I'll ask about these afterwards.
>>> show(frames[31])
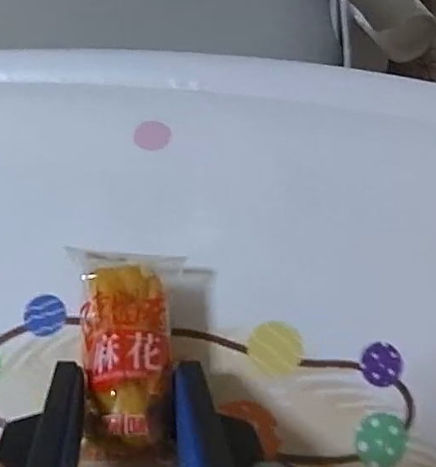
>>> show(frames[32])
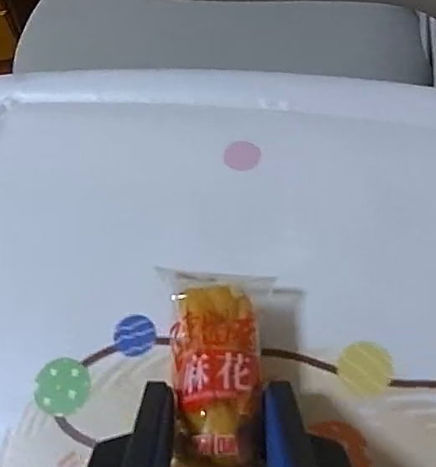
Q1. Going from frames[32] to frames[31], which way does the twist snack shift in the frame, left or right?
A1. left

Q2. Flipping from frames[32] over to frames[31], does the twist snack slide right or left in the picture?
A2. left

